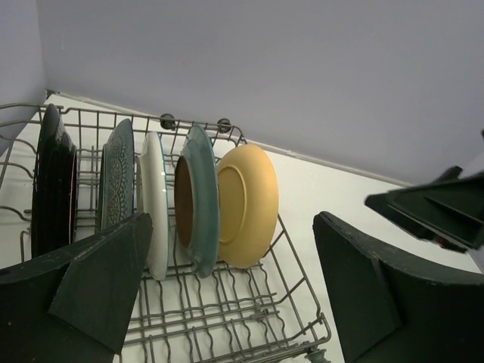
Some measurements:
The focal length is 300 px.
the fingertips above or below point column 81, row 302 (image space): above
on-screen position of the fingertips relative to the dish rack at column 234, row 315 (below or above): above
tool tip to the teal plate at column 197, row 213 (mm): 214
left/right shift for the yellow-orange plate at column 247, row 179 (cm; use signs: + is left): -1.1
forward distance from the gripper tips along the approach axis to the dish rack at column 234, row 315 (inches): 1.8
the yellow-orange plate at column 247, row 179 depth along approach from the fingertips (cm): 18.2
